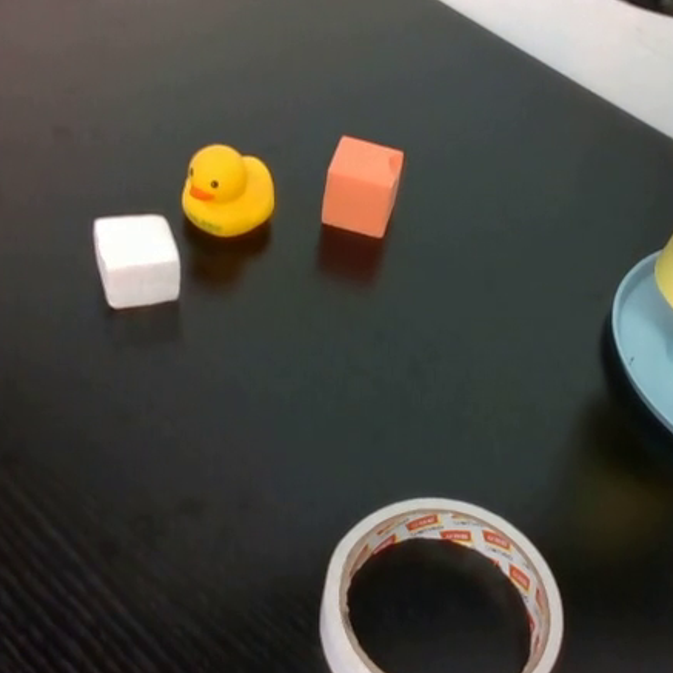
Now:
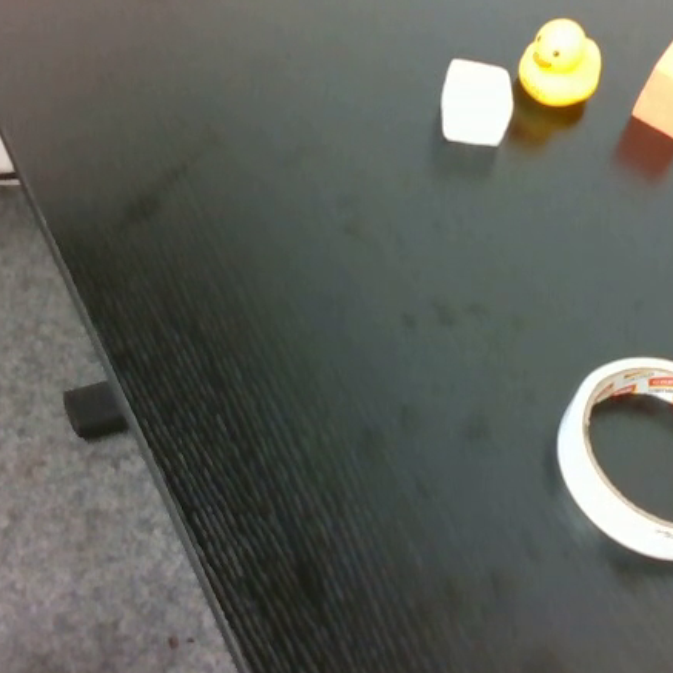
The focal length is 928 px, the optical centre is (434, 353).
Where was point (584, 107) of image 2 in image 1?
[268, 227]
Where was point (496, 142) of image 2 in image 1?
[174, 296]
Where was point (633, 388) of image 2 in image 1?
[393, 539]
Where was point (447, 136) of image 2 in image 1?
[114, 305]
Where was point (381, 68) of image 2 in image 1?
[18, 246]
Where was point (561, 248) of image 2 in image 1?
[277, 397]
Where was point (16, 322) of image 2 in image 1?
out of view
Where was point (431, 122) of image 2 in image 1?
[94, 293]
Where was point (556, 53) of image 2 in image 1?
[215, 183]
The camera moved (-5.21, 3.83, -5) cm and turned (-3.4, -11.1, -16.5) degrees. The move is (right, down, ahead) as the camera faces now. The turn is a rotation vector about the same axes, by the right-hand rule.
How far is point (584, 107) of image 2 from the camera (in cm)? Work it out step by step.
In image 1: (268, 227)
Lens distortion: small
Without the rotation = (268, 227) rotated by (3.4, 11.1, 16.5) degrees = (497, 156)
Disparity in x = 497 - 584 = -87 px
Pixels from centre = 497 - 434 = 63 px
Depth = (focal length × move right - pixels from centre × move ahead) / disparity = (928 × (-5.21) - 63 × (-5)) / (-87) = (-4834.88 - (-315)) / (-87) = -4519.88 / (-87) = 52.0 cm
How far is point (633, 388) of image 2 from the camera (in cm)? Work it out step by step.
In image 1: (393, 539)
Lens distortion: small
Without the rotation = (393, 539) rotated by (3.4, 11.1, 16.5) degrees = (528, 490)
Disparity in x = 528 - 633 = -105 px
Pixels from centre = 528 - 434 = 94 px
Depth = (focal length × move right - pixels from centre × move ahead) / disparity = (928 × (-5.21) - 94 × (-5)) / (-105) = (-4834.88 - (-470)) / (-105) = -4364.88 / (-105) = 41.6 cm
